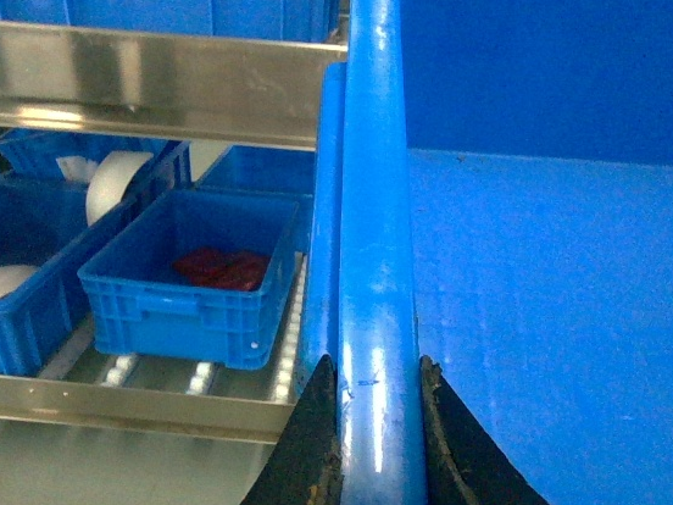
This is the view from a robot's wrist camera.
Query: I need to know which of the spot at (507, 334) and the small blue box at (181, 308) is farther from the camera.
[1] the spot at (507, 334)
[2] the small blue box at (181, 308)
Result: 2
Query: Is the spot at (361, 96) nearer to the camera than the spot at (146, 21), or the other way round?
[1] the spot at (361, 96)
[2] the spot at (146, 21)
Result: 1
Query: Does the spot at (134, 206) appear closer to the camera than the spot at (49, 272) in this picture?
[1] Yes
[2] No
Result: 2
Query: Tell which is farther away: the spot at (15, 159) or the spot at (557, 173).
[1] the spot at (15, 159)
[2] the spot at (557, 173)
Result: 1
